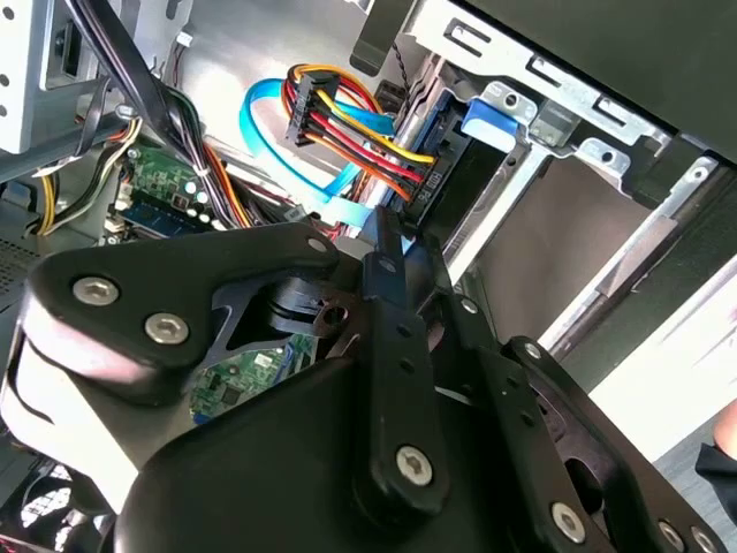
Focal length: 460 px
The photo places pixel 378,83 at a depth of 27.8 centimeters.
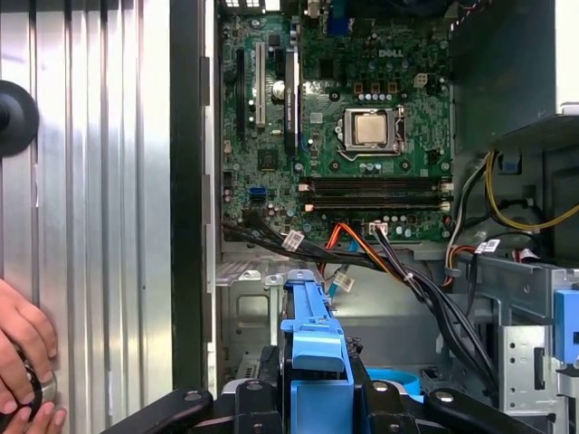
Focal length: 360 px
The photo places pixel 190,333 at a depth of 22.2 centimeters.
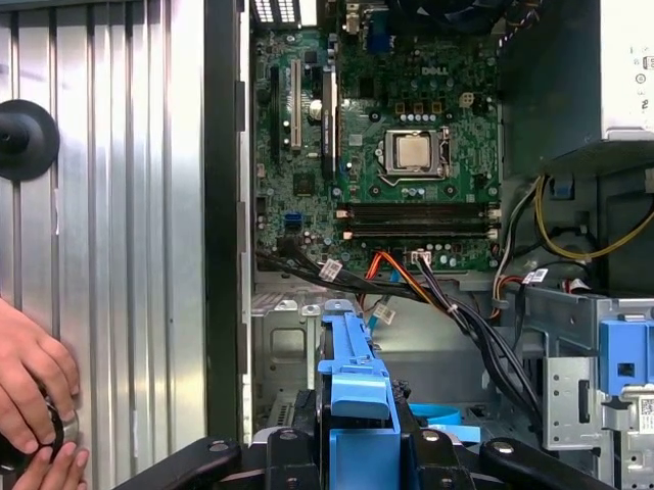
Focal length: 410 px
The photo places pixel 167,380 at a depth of 41.9 centimeters.
